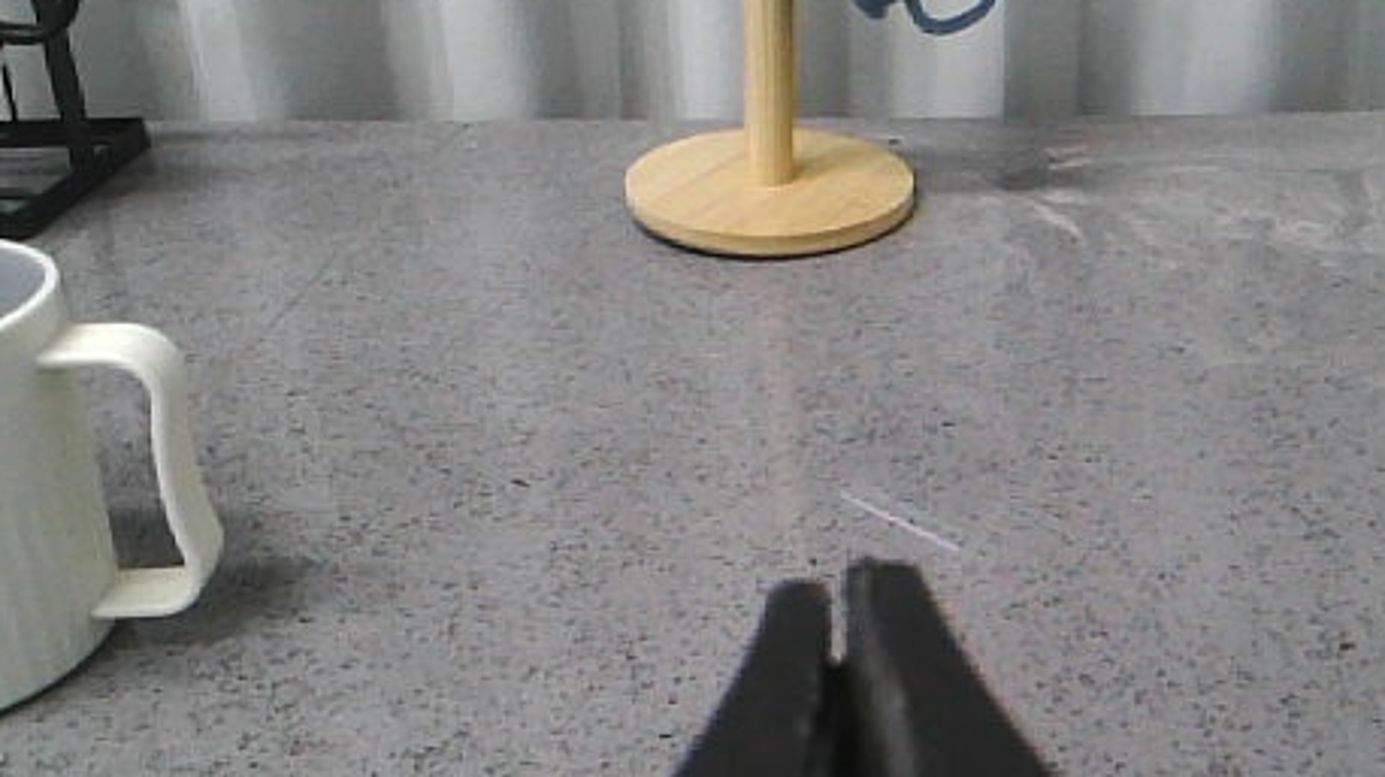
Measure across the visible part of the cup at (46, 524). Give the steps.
Physical size: about 10.2 cm
Edge pixels: (46, 258), (46, 684)
Size in the image = 684 - 258 = 426 px
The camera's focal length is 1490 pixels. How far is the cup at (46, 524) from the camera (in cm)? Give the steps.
Depth = focal length * physical size / size in the image = 1490 * 10.2 / 426 = 35.7 cm
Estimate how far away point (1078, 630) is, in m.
0.375
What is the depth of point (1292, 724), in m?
0.343
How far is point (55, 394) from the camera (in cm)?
34.8
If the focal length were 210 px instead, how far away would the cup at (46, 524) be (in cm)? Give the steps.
Depth = focal length * physical size / size in the image = 210 * 10.2 / 426 = 5.0 cm
